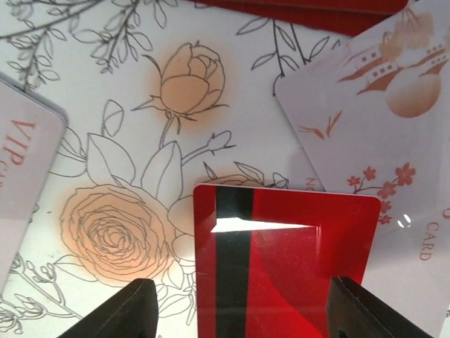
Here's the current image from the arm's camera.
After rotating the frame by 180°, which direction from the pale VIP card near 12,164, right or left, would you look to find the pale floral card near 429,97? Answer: left
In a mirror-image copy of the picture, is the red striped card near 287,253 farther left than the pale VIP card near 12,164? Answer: yes
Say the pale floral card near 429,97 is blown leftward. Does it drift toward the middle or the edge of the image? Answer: the middle
